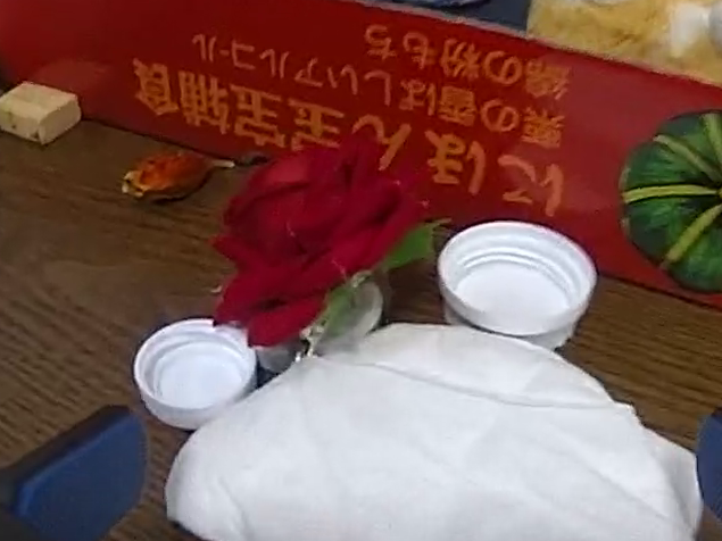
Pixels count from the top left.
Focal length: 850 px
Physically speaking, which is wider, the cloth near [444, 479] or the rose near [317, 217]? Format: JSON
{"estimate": "cloth"}

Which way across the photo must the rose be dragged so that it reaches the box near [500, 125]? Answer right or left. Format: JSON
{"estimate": "right"}

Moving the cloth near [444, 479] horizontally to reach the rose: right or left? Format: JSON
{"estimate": "left"}

